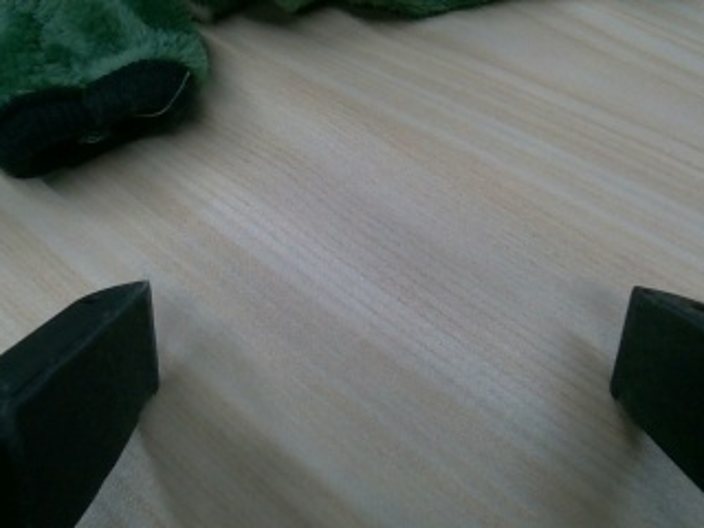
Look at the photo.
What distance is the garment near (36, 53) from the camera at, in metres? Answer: 0.11 meters
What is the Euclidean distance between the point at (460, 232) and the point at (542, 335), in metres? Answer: 0.03 meters
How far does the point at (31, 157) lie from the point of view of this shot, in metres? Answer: 0.11 meters
